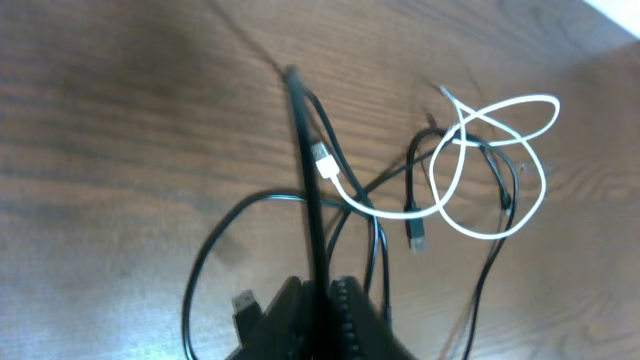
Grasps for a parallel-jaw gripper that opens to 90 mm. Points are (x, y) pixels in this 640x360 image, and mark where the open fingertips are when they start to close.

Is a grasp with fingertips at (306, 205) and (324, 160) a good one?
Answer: No

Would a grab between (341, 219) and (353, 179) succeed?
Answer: Yes

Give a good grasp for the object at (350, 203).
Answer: [[371, 229], [379, 197]]

